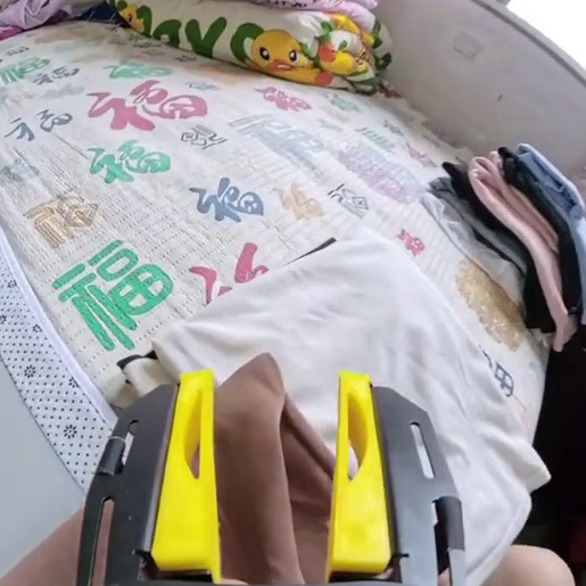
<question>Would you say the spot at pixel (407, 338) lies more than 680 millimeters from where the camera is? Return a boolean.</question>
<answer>false</answer>
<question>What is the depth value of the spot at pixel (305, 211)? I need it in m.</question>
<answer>0.451 meters</answer>
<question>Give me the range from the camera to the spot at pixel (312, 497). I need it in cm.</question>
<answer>18.7 centimeters</answer>
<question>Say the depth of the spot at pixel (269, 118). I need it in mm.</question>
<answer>621 millimeters</answer>
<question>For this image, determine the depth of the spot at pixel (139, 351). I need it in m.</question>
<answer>0.250 meters</answer>
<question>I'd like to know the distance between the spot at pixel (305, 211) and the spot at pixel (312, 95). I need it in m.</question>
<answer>0.593 meters</answer>
